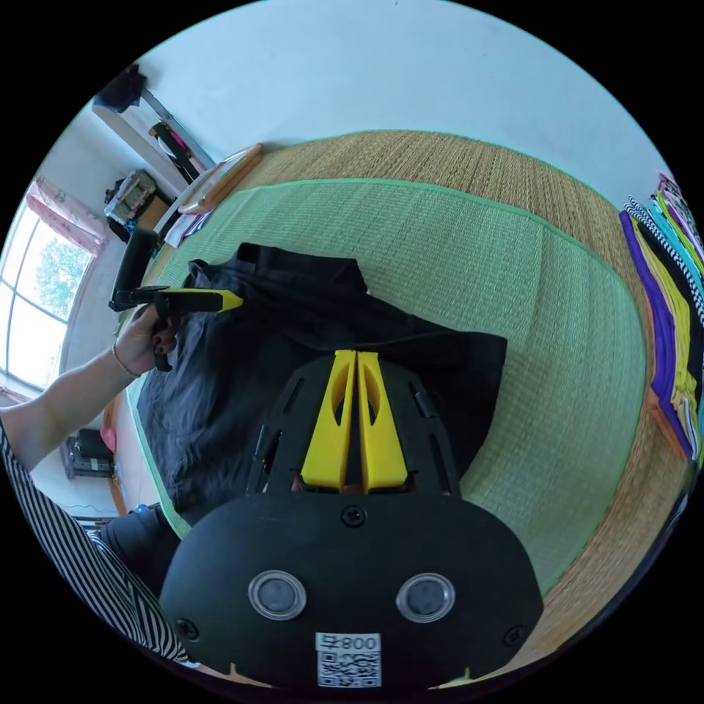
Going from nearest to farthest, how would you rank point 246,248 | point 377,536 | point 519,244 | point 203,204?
point 377,536 → point 519,244 → point 246,248 → point 203,204

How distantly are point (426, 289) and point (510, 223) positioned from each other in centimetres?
20.0

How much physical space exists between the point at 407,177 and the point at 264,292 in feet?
1.210

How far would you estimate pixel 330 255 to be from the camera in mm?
321

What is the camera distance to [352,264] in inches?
10.95

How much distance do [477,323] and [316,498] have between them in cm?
24.6

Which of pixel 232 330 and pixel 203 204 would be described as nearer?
pixel 232 330

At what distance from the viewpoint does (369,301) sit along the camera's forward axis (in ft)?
0.839

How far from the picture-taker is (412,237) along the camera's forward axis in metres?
0.282

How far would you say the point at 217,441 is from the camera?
267 mm

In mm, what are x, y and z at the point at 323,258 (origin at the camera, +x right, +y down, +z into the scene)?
(-52, -157, 308)

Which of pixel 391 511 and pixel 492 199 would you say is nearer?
pixel 391 511

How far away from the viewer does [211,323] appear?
0.341 m

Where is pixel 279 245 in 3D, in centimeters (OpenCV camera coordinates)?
(-15.7, -22.9, 37.2)

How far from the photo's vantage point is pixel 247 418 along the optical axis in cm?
26.1

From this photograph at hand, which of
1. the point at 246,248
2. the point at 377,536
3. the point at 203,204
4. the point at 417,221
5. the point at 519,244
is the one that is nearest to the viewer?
the point at 377,536

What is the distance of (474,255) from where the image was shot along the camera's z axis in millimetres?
244

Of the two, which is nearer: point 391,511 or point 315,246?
point 391,511

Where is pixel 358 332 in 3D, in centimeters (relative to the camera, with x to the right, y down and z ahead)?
(0.5, -2.9, 25.2)

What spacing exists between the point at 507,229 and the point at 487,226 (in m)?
0.034

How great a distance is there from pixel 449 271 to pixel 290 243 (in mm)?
302

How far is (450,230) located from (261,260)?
340mm

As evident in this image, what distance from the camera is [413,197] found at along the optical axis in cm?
30.2
